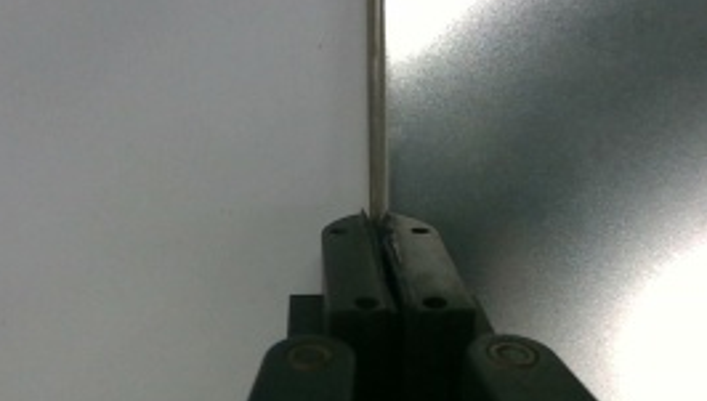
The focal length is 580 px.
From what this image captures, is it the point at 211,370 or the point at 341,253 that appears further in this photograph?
the point at 211,370

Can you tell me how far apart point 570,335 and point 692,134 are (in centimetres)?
4.4

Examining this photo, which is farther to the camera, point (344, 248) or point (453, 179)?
point (453, 179)

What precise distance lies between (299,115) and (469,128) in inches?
1.29

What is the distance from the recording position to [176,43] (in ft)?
0.372

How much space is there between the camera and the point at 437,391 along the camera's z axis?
2.90 inches

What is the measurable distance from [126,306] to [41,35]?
0.189 feet

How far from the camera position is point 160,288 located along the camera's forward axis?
4.53 inches

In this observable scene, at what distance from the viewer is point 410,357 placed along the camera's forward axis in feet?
0.240

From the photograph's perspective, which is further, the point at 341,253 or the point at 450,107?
the point at 450,107

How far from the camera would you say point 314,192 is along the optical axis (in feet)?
0.372

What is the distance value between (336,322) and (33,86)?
8.5 cm

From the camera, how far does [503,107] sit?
112 mm

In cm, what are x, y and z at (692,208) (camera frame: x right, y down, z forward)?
(6.3, 0.2, 11.1)

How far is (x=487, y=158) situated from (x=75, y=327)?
90mm

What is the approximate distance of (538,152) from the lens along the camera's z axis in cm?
11.2

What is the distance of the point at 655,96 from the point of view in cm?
11.0

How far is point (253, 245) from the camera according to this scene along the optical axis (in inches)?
4.50

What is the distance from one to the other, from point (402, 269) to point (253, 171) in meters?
0.044

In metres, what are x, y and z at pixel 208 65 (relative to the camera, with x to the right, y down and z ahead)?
(-0.029, -0.027, 0.113)

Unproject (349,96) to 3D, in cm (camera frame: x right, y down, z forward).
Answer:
(-0.1, -2.0, 11.3)
